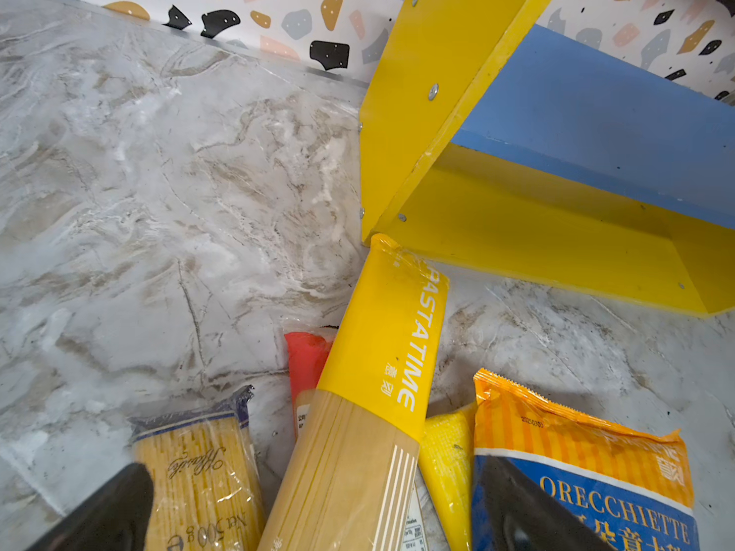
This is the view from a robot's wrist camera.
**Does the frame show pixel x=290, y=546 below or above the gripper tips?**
Below

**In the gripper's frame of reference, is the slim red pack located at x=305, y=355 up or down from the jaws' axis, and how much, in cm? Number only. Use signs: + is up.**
-7.0

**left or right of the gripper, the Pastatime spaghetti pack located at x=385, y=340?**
right

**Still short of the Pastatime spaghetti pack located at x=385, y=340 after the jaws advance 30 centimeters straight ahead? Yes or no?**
No

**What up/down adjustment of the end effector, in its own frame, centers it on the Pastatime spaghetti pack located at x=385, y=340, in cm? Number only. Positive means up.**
-6.0

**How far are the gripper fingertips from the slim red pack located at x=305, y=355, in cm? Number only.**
16.7

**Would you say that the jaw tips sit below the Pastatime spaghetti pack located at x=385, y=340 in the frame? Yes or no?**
Yes

